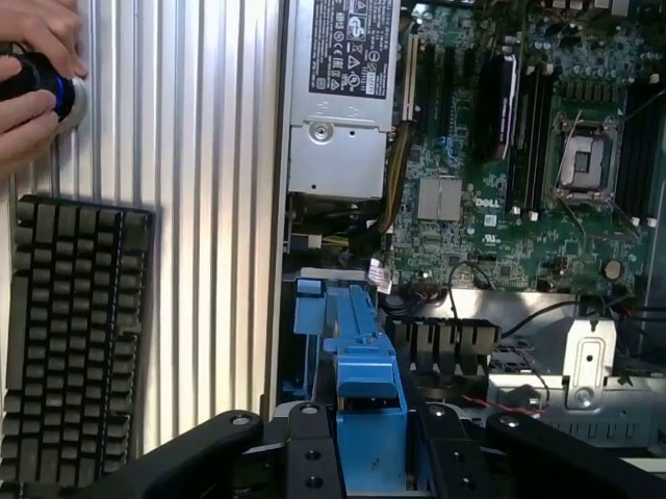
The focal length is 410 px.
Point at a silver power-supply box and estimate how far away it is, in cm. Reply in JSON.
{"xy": [343, 52], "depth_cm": 26.1}
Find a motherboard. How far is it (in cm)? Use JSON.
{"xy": [531, 184], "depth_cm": 41.9}
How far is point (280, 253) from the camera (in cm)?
27.0
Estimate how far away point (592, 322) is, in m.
0.369
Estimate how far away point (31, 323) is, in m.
0.398
